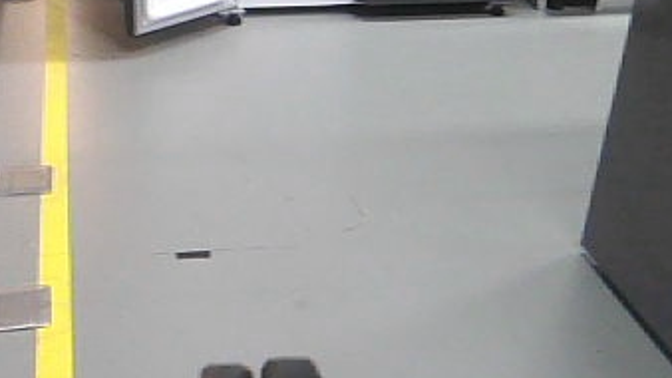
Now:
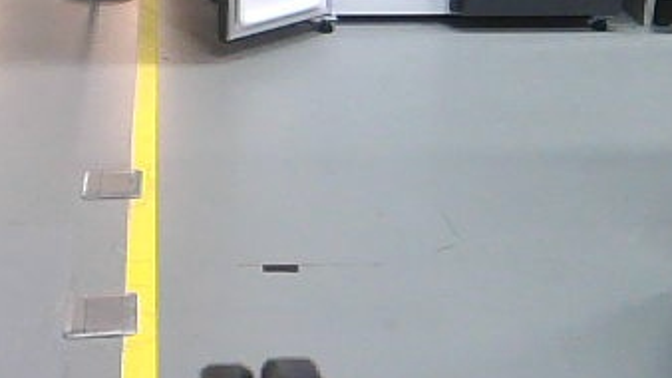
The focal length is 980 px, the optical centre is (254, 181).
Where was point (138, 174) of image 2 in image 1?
[49, 169]
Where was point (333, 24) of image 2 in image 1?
[240, 17]
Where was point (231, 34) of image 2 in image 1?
[139, 29]
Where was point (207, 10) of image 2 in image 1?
[115, 6]
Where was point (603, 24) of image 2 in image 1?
[500, 10]
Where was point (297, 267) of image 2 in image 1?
[209, 253]
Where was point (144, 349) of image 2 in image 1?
[58, 340]
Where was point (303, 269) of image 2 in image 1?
[215, 254]
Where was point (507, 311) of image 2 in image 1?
[412, 285]
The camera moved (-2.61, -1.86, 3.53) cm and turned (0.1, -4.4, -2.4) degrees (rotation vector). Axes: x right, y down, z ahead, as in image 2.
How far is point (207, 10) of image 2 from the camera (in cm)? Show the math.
Same point in image 1: (115, 6)
Lens distortion: small
With the camera's turn undone = (115, 6) rotated by (-0.1, 4.4, 2.4) degrees = (198, 5)
Disparity in x = 198 - 207 = -9 px, too small to triangulate
Depth ≈ 286.9 cm
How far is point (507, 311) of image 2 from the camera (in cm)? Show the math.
Same point in image 1: (412, 285)
Lens distortion: small
With the camera's turn undone = (412, 285) rotated by (-0.1, 4.4, 2.4) degrees = (486, 297)
Disparity in x = 486 - 507 = -21 px
Pixels from centre = 486 - 254 = 232 px
Depth = (focal length · move right - pixels from centre · move ahead) / disparity = (980 · (-2.61) - 232 · 3.53) / (-21) = (-2557.8 - 818.96) / (-21) = -3376.76 / (-21) = 160.8 cm
